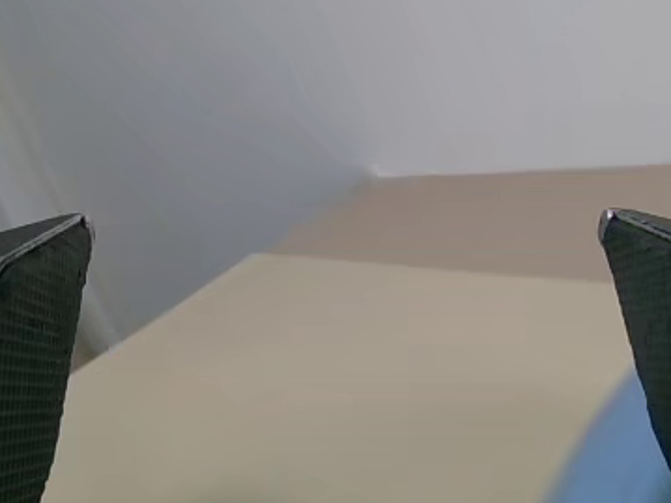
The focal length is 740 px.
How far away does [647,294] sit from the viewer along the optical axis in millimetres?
94

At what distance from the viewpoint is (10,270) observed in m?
0.072

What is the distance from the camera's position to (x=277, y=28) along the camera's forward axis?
0.837 meters

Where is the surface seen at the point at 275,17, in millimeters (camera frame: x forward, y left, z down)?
(830, 69, -269)

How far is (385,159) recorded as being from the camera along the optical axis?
85.5cm

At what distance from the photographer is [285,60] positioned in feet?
2.806

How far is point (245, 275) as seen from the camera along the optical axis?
801 mm

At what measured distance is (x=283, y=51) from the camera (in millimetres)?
850

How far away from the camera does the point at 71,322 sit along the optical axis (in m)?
0.090

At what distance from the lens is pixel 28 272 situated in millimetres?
76

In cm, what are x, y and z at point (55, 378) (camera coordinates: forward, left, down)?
(8.3, 3.2, 1.5)

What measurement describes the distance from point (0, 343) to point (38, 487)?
19 mm

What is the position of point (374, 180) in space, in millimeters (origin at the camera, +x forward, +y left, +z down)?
(884, -46, -86)
